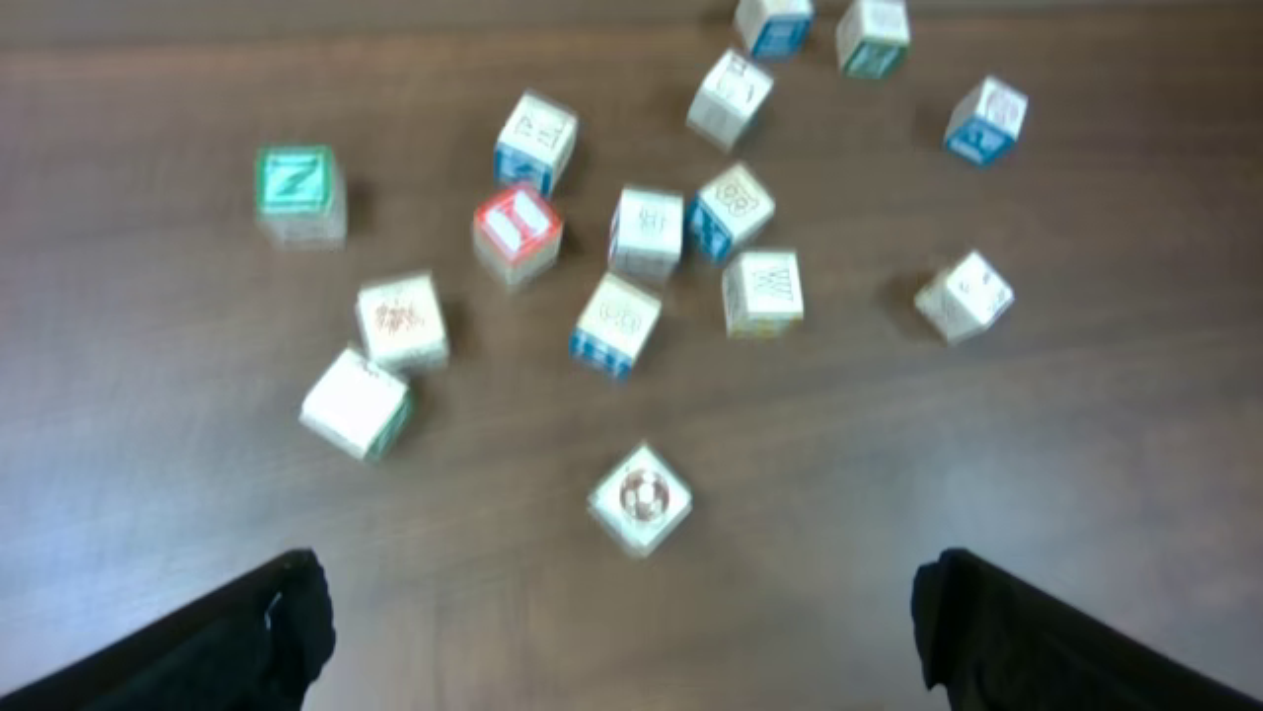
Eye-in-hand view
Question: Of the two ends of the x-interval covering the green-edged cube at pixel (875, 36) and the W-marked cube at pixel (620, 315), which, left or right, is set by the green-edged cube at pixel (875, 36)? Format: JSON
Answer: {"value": "right"}

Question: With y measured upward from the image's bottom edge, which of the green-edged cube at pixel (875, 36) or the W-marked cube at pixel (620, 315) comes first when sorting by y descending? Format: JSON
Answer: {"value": "the green-edged cube"}

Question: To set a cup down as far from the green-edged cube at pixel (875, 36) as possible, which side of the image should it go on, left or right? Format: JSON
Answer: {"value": "left"}

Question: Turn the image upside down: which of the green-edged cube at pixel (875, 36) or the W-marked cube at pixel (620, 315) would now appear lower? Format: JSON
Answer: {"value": "the green-edged cube"}

